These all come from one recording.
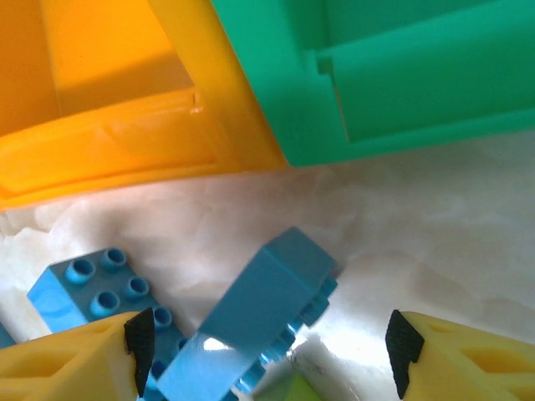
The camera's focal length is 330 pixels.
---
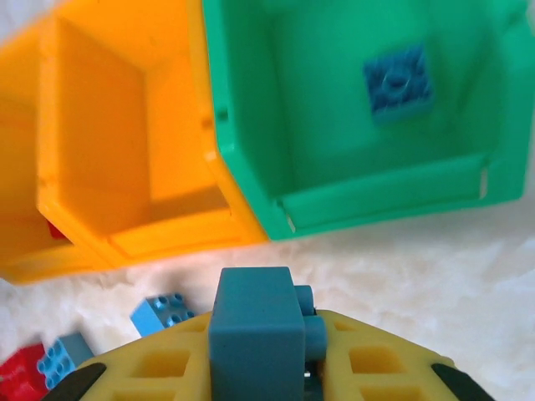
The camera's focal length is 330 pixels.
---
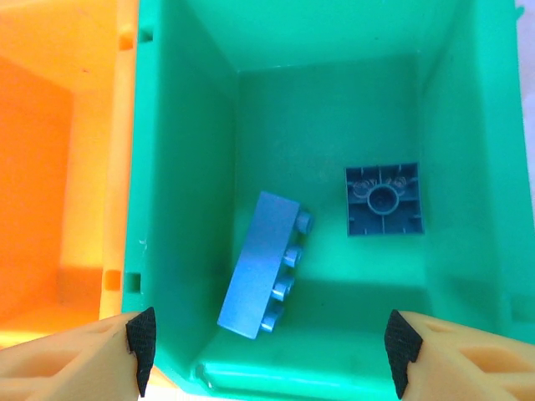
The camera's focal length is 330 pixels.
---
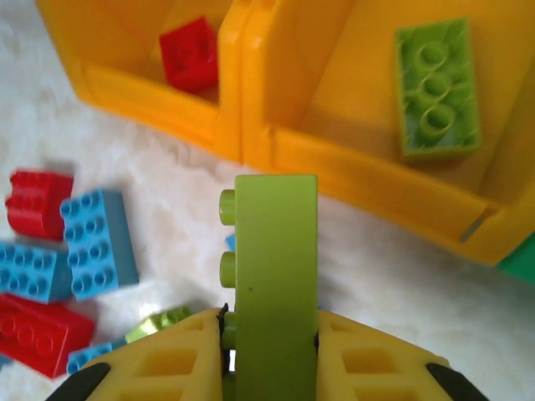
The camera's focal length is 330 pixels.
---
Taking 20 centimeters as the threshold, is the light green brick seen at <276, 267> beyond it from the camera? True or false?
False.
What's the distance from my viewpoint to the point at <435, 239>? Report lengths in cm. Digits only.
14.2
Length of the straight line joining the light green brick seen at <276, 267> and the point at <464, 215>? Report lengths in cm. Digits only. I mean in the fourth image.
9.3
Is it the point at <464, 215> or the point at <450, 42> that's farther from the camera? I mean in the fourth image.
point at <450, 42>
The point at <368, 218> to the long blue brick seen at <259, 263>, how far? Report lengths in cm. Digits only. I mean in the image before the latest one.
5.3
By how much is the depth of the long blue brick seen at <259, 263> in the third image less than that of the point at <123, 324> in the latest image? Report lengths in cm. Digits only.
6.4
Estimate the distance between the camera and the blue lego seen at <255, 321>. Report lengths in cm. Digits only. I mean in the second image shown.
6.8
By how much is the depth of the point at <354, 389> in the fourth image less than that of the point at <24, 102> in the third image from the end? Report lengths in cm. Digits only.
24.3
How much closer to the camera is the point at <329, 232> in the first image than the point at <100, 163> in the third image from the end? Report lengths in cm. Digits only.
10.4
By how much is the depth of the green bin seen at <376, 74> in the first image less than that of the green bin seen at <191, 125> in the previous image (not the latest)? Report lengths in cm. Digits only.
7.6
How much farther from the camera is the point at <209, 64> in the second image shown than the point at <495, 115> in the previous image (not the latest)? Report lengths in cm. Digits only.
6.9
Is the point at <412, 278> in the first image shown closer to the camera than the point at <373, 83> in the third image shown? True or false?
True.
